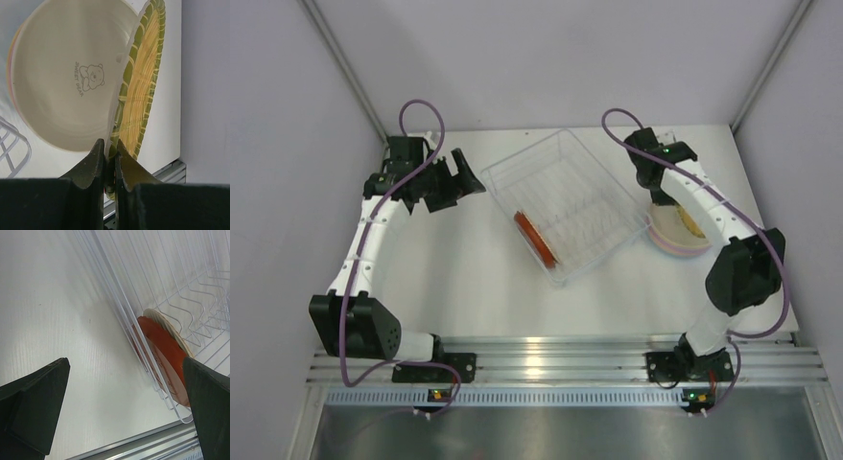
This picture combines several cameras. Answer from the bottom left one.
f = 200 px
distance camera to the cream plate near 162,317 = 284 mm
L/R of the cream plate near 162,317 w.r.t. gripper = right
